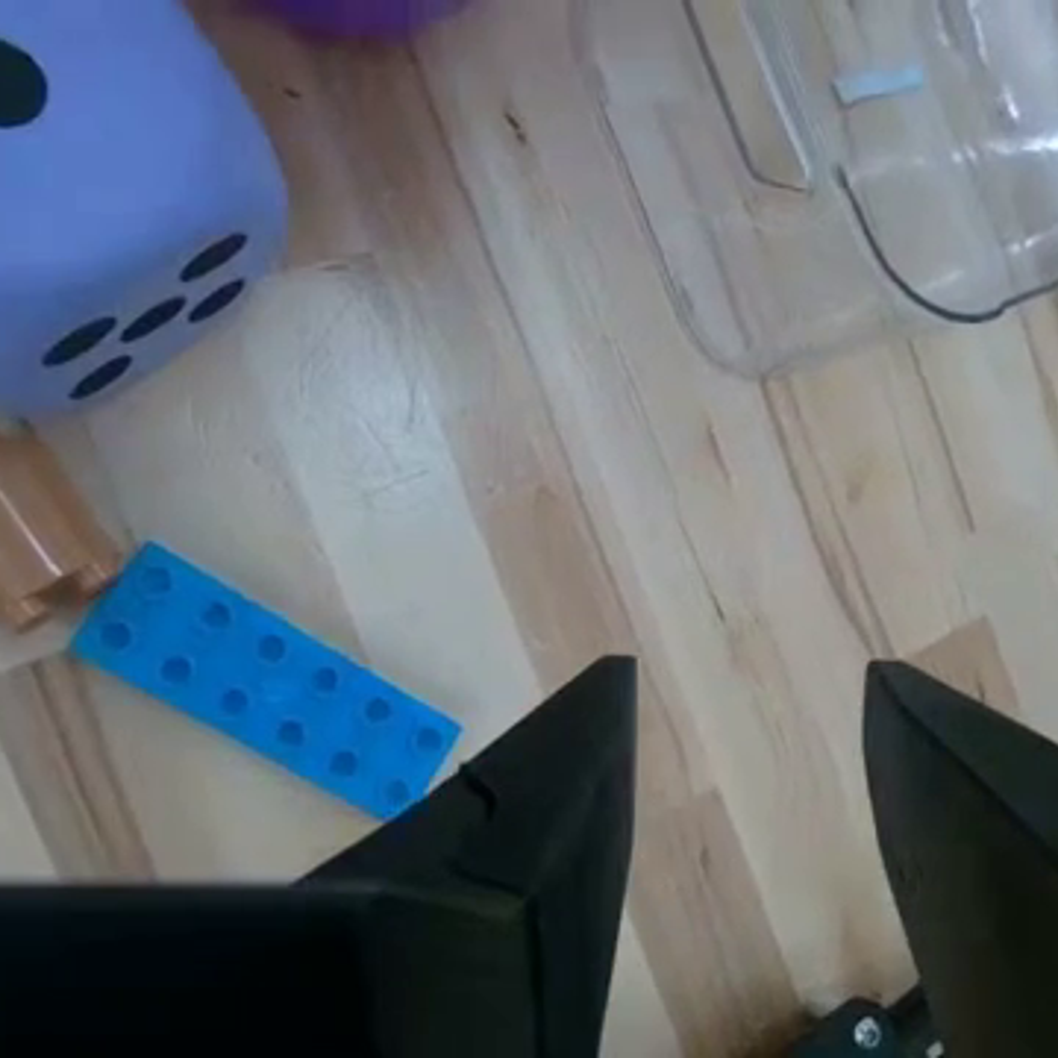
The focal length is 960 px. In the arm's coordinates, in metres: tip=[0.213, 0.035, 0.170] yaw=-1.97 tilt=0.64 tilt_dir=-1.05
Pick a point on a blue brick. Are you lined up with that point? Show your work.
Blue brick: at (265, 683)
Where the gripper would land, going straight down: (433, 676)
Offset right in the image ≈ -0.046 m
Offset up in the image ≈ -0.002 m
Image right, in the arm's axes = (cos(yaw), sin(yaw)) = (cos(-1.97), sin(-1.97)) = (-0.389, -0.921)
Image up, in the arm's axes = (-sin(yaw), cos(yaw)) = (0.921, -0.389)
Move = offset right × image right + offset up × image up = -0.046 × (-0.389, -0.921) + (-0.002) × (0.921, -0.389) = (0.016, 0.043) m
New position = tip + move = (0.213, 0.035) + (0.016, 0.043) = (0.229, 0.078) m
Length of the move = √(0.016² + 0.043²) = 0.046 m
Lined up (within 0.02 m)? 0.046 ≥ 0.02, so no
